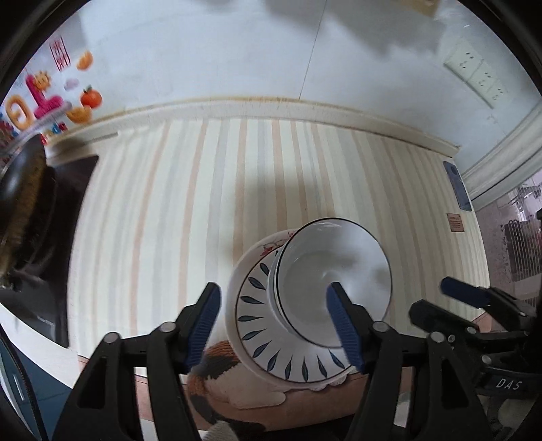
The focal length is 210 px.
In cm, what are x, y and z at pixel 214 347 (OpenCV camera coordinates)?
(-8.8, 17.8, 26.8)

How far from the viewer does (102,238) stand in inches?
11.70

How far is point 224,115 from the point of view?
426mm

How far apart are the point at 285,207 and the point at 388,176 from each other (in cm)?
28.1

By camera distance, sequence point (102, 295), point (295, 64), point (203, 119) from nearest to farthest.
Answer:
point (102, 295)
point (295, 64)
point (203, 119)

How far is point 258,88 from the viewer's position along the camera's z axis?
0.382 meters

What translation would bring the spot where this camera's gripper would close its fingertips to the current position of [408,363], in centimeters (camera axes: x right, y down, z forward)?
(5.4, 1.8, -7.4)

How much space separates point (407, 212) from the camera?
41.0 cm

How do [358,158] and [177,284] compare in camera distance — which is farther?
[358,158]

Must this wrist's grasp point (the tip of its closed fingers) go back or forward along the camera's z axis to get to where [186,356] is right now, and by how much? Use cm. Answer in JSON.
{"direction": "back", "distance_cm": 5.7}

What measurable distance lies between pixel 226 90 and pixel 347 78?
0.875 ft

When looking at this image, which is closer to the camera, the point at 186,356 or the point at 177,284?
the point at 186,356

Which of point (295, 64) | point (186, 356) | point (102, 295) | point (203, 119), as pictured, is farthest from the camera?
point (203, 119)

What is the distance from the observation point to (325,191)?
1.282ft

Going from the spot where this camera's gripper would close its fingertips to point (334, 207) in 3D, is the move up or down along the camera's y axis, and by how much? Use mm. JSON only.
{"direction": "up", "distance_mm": 77}

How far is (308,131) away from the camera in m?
0.443

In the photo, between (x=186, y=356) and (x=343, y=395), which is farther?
(x=343, y=395)

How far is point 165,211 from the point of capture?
334 millimetres

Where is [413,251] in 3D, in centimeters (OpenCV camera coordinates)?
(30.8, 4.9, 37.9)

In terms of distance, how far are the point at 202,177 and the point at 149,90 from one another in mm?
267

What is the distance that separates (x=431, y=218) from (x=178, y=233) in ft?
1.889

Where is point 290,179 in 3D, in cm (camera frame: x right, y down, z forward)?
(3.3, -9.3, 38.8)

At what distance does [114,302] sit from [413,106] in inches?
31.04

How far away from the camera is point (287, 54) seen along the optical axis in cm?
29.9

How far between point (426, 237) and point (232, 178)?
0.455m

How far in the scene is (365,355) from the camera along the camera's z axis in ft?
0.203

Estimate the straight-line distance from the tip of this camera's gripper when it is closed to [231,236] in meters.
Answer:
0.217
